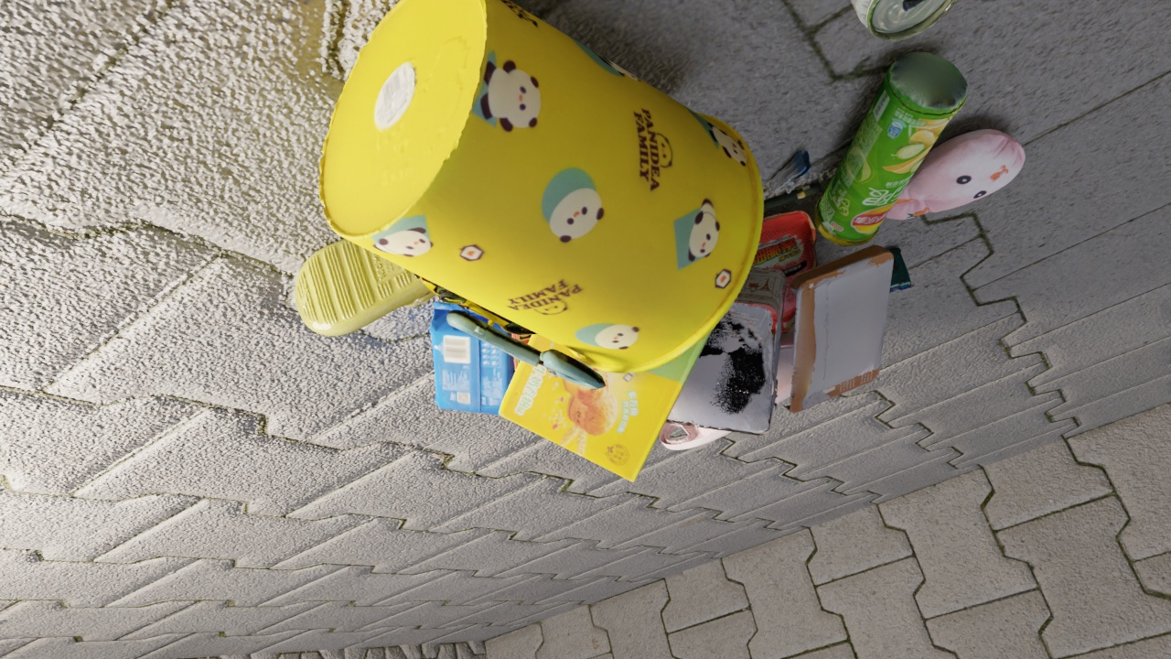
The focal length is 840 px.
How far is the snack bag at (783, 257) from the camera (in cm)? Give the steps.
Edge pixels: (806, 213), (778, 328)
Actual size across the view ~ 14.0 cm
Size in the image = sqrt((806 - 778)**2 + (328 - 213)**2) = 118 px
Distance from the camera = focal length * actual size / size in the image = 840 * 14.0 / 118 = 99.7 cm
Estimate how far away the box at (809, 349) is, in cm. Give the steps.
Edge pixels: (662, 443), (899, 250)
Actual size across the view ~ 33.5 cm
Size in the image = sqrt((899 - 662)**2 + (443 - 250)**2) = 306 px
Distance from the camera = focal length * actual size / size in the image = 840 * 33.5 / 306 = 92.0 cm
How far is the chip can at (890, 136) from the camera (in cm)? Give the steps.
Edge pixels: (943, 57), (823, 237)
Actual size across the view ~ 21.0 cm
Size in the image = sqrt((943 - 823)**2 + (237 - 57)**2) = 216 px
Distance from the camera = focal length * actual size / size in the image = 840 * 21.0 / 216 = 81.7 cm
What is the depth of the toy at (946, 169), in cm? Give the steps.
Edge pixels: (886, 214), (1025, 154)
Actual size across the view ~ 16.4 cm
Size in the image = sqrt((1025 - 886)**2 + (214 - 154)**2) = 151 px
Distance from the camera = focal length * actual size / size in the image = 840 * 16.4 / 151 = 91.2 cm
